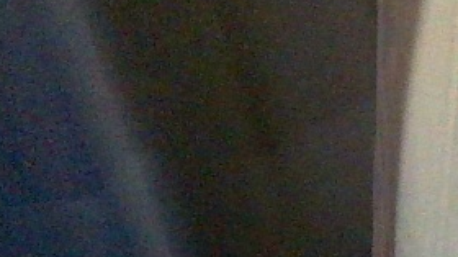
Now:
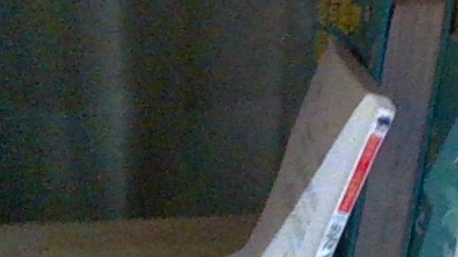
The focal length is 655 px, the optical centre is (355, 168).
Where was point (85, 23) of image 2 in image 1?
[58, 54]
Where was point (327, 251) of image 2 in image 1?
out of view
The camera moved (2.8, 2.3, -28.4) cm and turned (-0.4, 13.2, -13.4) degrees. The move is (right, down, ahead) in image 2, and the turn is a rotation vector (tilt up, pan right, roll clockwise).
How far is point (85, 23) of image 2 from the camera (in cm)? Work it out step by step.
Same point in image 1: (58, 54)
Lens distortion: small
With the camera's turn undone = (58, 54) rotated by (0.4, -13.2, 13.4) degrees = (-105, -62)
Parallax in x = -105 − 85 = -190 px
Pixels from centre = -105 − 355 = -460 px
Depth = (focal length × move right − pixels from centre × move ahead) ÷ parallax = (655 × 2.8 − (-460) × (-28.4)) ÷ (-190) = (1834 − 13064) ÷ (-190) = -11230 ÷ (-190) = 59.1 cm
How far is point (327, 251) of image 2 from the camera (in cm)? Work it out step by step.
Same point in image 1: out of view, so can't triangulate
Depth by eye ≈ 35.4 cm
